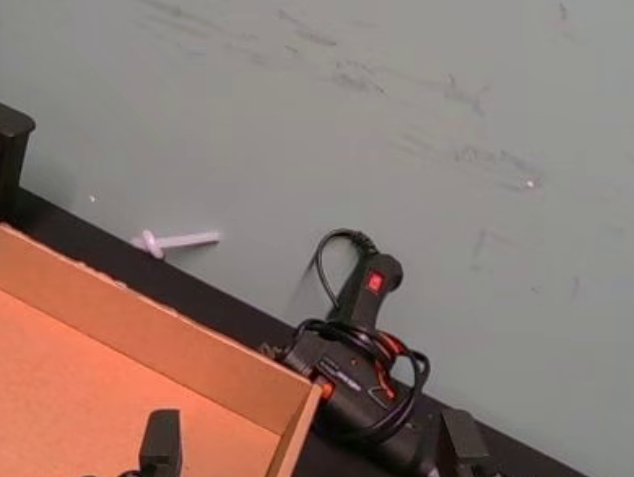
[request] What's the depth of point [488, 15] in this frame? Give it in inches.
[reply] approx. 14 inches
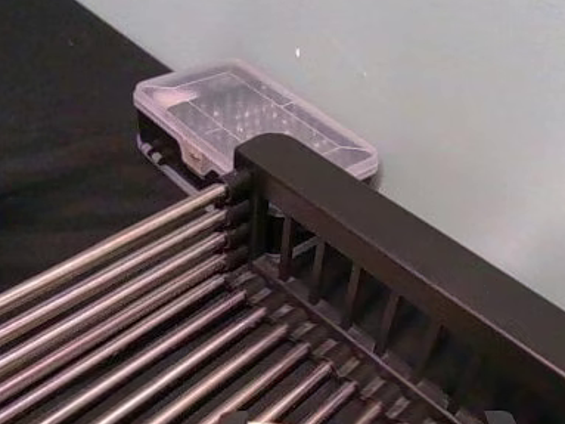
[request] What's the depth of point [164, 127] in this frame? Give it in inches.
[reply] approx. 16 inches
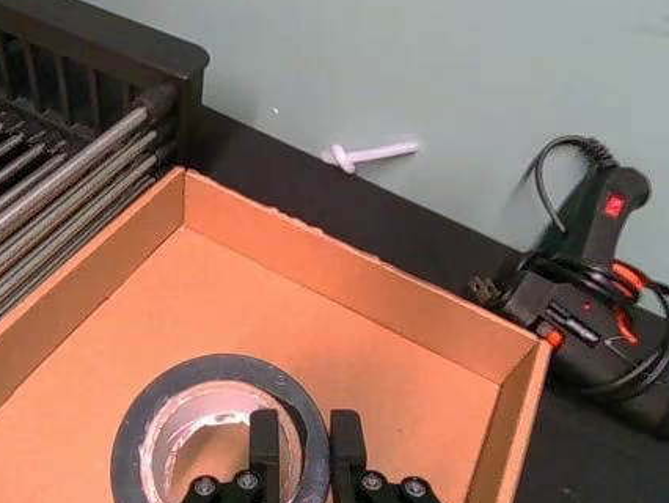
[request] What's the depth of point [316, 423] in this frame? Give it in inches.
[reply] approx. 7 inches
